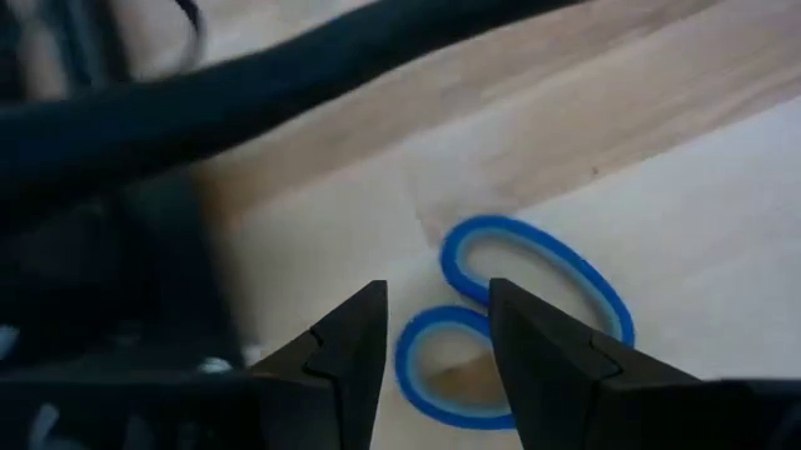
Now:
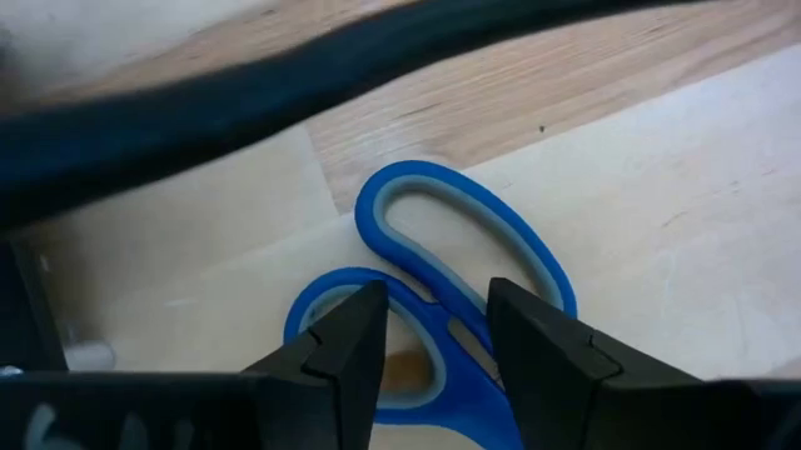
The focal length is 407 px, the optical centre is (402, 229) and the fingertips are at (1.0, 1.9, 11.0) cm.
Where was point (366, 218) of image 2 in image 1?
[449, 263]
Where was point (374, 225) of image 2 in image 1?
[456, 269]
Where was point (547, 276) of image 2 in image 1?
[605, 304]
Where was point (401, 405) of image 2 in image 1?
[488, 414]
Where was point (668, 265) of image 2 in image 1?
[714, 286]
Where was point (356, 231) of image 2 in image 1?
[442, 276]
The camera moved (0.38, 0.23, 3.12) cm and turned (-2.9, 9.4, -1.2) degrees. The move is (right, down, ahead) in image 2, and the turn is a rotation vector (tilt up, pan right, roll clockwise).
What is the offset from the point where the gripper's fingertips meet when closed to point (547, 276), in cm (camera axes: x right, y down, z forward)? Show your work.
Same point in image 1: (605, 304)
Lens distortion: small
Corrected for the turn = (605, 304) rotated by (2.9, -9.4, 1.2) degrees = (525, 282)
Disparity in x = 525 - 547 = -22 px
Pixels from centre = 525 - 402 = 123 px
Depth = (focal length * move right - pixels from centre * move ahead) / disparity = (407 * 0.38 - 123 * 3.12) / (-22) = (154.66 - 383.76) / (-22) = -229.1 / (-22) = 10.4 cm
Right of the camera = (x - centre x) * depth / focal length = (547 - 402) * 10.4 / 407 = 3.7 cm
Down from the camera = (y - centre y) * depth / focal length = (276 - 229) * 10.4 / 407 = 1.2 cm
Offset = (right, down, depth) - fingertips = (3.7, 1.2, 10.4) - (1.0, 1.9, 11.0) = (2.7, -0.7, -0.6) cm
Between the fingers? maybe
